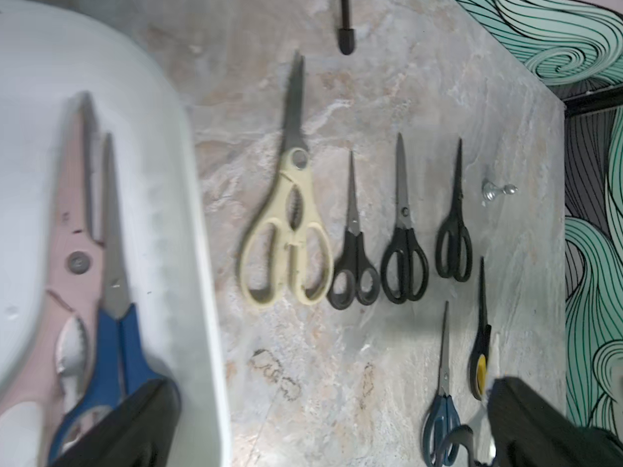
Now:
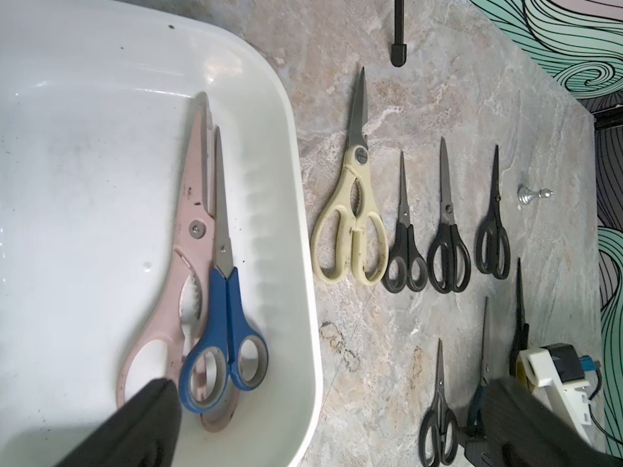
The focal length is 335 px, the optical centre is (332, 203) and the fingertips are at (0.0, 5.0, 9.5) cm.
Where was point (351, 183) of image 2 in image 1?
[288, 191]
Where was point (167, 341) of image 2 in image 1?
[41, 401]
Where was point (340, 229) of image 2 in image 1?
[275, 244]
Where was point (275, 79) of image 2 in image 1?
[159, 74]
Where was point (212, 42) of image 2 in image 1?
[65, 31]
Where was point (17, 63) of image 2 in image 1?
out of view
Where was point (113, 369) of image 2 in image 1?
out of view
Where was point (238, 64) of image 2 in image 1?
[114, 55]
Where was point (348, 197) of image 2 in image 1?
[283, 208]
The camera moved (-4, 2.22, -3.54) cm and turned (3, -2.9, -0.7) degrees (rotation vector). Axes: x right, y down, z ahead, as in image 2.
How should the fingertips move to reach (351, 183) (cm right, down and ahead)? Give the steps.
Match in image 1: (288, 191)
Lens distortion: small
Without the rotation = (288, 191) rotated by (-3, 2.9, 0.7) degrees = (305, 208)
Shift in x = 305 - 351 = -46 px
Pixels from centre = 305 - 332 = -27 px
Depth = (focal length · move right - pixels from centre · move ahead) / shift = (335 · (-4) - (-27) · (-3.54)) / (-46) = (-1340 - 95.58) / (-46) = -1435.58 / (-46) = 31.2 cm
Right of the camera ≈ 1.8 cm
Down from the camera ≈ -1.7 cm
From the fingertips = (right, down, depth) - fingertips = (1.8, -1.7, 31.2) - (0.0, 5.0, 9.5) = (1.8, -6.7, 21.7) cm
Between the fingers? no
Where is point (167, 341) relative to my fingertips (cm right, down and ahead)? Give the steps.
Match in image 1: (41, 401)
Lens distortion: small
Without the rotation = (41, 401) rotated by (-3, 2.9, 0.7) degrees = (59, 413)
Shift in x = 59 - 167 = -108 px
Pixels from centre = 59 - 332 = -273 px
Depth = (focal length · move right - pixels from centre · move ahead) / shift = (335 · (-4) - (-273) · (-3.54)) / (-108) = (-1340 - 966.42) / (-108) = -2306.42 / (-108) = 21.4 cm
Right of the camera ≈ -10.5 cm
Down from the camera ≈ 8.3 cm
From the fingertips = (right, down, depth) - fingertips = (-10.5, 8.3, 21.4) - (0.0, 5.0, 9.5) = (-10.5, 3.3, 11.9) cm
Between the fingers? no
